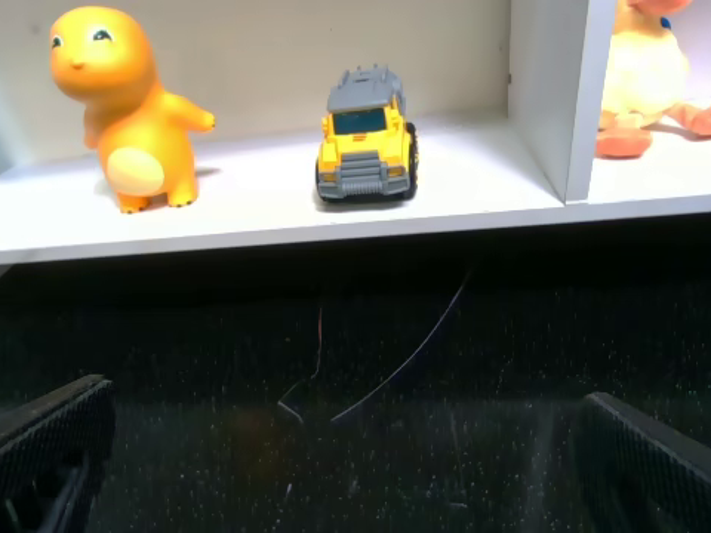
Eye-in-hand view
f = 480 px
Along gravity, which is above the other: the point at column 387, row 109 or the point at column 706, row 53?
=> The point at column 387, row 109
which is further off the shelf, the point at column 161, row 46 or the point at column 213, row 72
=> The point at column 161, row 46
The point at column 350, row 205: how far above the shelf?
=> 0 mm
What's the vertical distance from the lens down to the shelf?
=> 144 mm
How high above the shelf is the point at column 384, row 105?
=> 62 mm
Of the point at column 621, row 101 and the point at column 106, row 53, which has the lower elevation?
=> The point at column 621, row 101
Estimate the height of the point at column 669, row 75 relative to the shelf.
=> 41 mm
